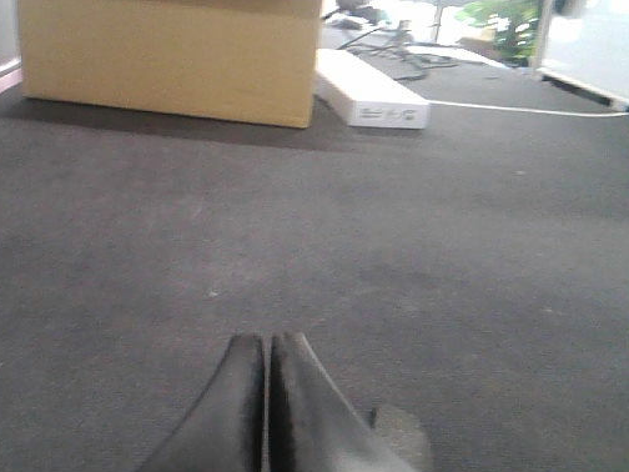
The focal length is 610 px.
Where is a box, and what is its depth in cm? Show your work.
Position in the image: (202, 33)
Edge pixels: (19, 12), (316, 45)
Size in the image = sqrt((316 - 19)^2 + (45 - 12)^2) = 299 px
Physical size: about 44.9 cm
Distance = focal length * physical size / size in the image = 610 * 44.9 / 299 = 91.6 cm
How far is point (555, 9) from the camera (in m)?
1.79
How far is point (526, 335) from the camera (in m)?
0.48
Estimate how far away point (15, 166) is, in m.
0.71
